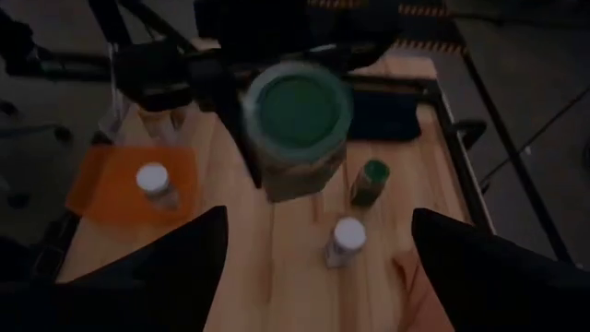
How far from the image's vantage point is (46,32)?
6.918 feet

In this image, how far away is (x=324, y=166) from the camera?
0.416 ft

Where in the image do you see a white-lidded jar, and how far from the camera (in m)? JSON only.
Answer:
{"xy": [348, 239], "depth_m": 0.434}

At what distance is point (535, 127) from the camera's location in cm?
203.8

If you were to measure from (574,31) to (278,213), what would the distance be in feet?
12.452

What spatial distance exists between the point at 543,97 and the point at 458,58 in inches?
26.60

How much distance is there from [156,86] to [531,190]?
209.6 cm

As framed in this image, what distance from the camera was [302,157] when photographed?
0.372 feet

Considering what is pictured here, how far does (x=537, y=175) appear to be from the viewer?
176.9 centimetres

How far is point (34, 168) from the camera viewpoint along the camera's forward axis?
1.437 m

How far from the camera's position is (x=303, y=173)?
0.130 metres

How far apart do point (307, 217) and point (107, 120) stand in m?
0.445

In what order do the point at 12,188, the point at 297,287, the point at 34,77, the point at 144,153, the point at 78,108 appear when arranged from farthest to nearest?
the point at 78,108 → the point at 12,188 → the point at 34,77 → the point at 144,153 → the point at 297,287

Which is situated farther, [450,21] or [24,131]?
[450,21]

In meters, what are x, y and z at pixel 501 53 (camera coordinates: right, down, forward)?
(1.742, -0.961, 2.523)

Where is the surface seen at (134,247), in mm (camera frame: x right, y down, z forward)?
(-273, 135, 499)

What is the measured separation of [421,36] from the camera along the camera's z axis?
8.307 ft

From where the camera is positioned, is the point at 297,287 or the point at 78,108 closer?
the point at 297,287
